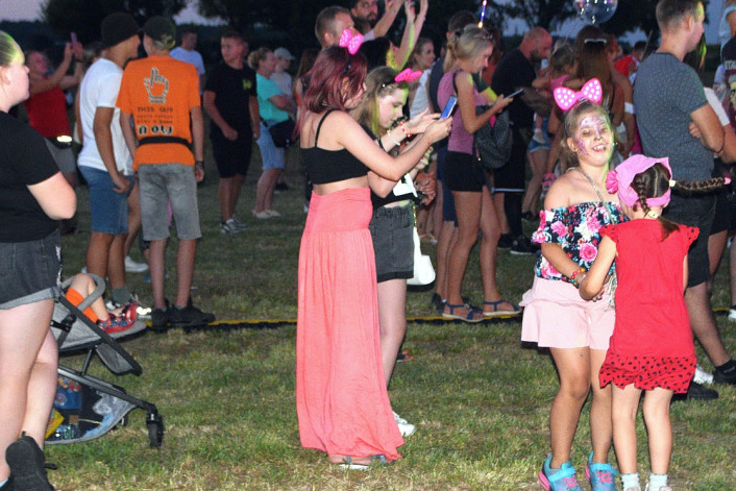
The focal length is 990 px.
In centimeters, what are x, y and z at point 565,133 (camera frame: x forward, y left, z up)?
(448, -90, 51)

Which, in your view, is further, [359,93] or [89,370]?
[89,370]

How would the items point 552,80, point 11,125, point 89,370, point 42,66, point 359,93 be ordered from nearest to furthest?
point 11,125, point 359,93, point 89,370, point 552,80, point 42,66

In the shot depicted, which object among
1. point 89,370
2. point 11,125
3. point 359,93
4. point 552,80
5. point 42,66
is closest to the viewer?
point 11,125

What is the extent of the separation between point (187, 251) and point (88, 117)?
1.41 meters

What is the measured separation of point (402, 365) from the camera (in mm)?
6636

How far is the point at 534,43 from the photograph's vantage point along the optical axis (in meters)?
10.9

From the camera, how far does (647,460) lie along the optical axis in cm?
487

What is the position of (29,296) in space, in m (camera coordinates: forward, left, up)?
(4.05, 1.38, -0.21)

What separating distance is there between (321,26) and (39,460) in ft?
10.7

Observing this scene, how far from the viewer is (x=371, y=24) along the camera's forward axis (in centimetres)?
773

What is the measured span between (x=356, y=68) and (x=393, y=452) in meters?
1.86

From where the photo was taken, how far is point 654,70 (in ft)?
18.2

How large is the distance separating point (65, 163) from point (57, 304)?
6.92 meters

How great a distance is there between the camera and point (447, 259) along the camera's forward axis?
26.5 ft

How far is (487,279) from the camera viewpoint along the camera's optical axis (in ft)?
26.1

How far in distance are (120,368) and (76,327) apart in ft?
0.96

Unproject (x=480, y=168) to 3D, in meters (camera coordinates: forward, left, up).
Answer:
(7.51, -0.85, 0.59)

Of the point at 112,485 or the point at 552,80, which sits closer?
the point at 112,485

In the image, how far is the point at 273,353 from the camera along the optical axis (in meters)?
6.87

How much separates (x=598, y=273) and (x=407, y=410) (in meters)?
2.03

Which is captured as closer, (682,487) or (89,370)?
(682,487)

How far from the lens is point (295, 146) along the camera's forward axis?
22.2 meters
